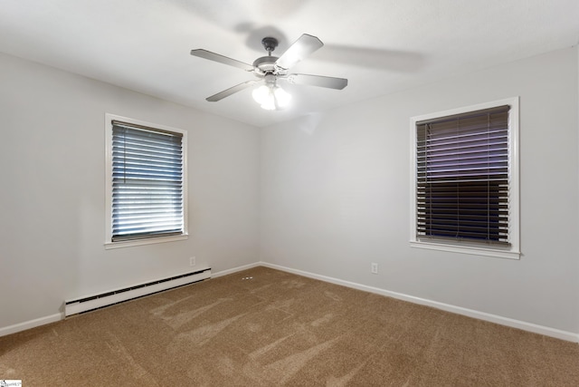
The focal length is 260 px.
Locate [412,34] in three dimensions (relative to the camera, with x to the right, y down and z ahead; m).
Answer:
(0.98, -1.27, 2.09)

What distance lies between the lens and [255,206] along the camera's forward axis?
4719 mm

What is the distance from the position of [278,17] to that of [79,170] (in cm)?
254

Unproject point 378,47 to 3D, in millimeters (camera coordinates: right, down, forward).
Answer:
(774, -1265, 2268)

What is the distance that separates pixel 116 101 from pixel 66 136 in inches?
26.0

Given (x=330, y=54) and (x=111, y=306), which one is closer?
(x=330, y=54)

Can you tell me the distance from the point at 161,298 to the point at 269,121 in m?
3.05

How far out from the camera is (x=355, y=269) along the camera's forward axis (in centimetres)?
357

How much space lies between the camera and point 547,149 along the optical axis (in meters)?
2.35

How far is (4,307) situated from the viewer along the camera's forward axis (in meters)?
2.35

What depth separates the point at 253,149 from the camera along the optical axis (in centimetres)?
468

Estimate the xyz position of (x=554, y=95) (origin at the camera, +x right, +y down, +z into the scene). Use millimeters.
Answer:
(2366, -874, 2334)

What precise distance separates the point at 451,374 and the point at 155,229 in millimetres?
3373

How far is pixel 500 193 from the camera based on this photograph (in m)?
2.56

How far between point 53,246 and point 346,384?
2.96 meters

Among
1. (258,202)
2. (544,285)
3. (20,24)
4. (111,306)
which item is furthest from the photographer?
(258,202)

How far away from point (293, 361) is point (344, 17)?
8.47 ft

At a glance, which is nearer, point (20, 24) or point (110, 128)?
point (20, 24)

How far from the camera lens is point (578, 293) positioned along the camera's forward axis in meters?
2.23

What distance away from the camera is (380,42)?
86.1 inches

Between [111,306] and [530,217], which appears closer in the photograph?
[530,217]

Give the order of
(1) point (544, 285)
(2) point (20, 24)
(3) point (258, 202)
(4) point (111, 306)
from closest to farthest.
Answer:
(2) point (20, 24), (1) point (544, 285), (4) point (111, 306), (3) point (258, 202)

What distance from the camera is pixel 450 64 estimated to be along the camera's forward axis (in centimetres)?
256
